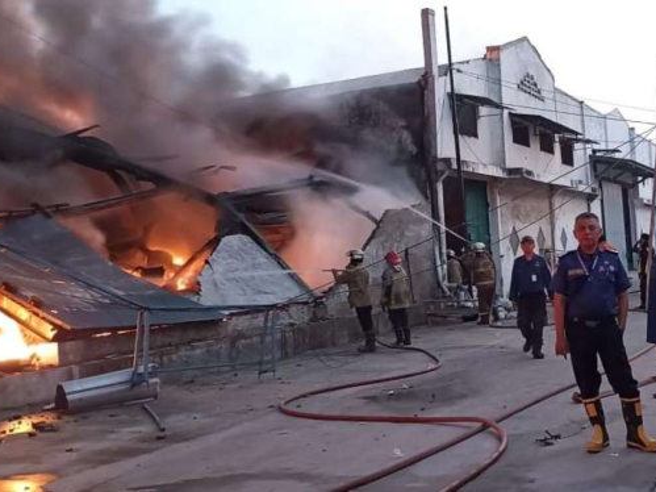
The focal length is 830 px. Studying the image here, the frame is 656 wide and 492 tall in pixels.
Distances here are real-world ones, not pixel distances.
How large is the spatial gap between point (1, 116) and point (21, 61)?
172 cm

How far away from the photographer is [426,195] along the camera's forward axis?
670 inches

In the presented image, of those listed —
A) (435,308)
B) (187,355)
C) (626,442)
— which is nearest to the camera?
(626,442)

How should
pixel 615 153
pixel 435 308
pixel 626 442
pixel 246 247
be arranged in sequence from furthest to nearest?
pixel 615 153, pixel 435 308, pixel 246 247, pixel 626 442

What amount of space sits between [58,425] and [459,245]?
12052mm

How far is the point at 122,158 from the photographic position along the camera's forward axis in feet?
47.3

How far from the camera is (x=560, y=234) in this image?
23230 millimetres

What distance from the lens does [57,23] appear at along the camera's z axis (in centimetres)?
1507

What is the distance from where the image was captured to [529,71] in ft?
70.6

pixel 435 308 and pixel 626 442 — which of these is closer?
pixel 626 442

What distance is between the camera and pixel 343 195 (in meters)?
16.4

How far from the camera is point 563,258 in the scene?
523 cm

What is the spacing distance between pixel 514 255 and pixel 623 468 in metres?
16.4

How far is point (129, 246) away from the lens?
14097mm

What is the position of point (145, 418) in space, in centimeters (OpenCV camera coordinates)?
(-162, 153, 739)

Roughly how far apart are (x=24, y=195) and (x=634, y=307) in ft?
37.7

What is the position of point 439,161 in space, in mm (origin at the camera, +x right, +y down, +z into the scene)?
(2306, -1750, 16995)

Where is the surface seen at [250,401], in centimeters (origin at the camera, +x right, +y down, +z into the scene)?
(-76, 153, 816)

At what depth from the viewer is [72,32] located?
1527 cm

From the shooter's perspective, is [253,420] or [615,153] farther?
[615,153]

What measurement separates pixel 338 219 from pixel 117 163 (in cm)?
440

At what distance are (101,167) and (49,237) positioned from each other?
3.01 meters

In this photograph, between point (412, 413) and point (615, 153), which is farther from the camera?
point (615, 153)
